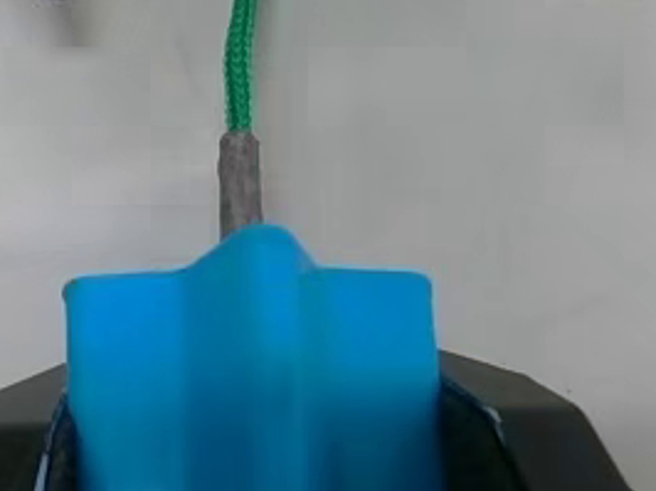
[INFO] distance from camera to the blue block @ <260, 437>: 74 mm.
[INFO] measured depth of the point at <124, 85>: 117 mm.
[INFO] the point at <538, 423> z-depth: 77 mm.
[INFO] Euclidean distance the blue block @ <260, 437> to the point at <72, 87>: 60 mm.
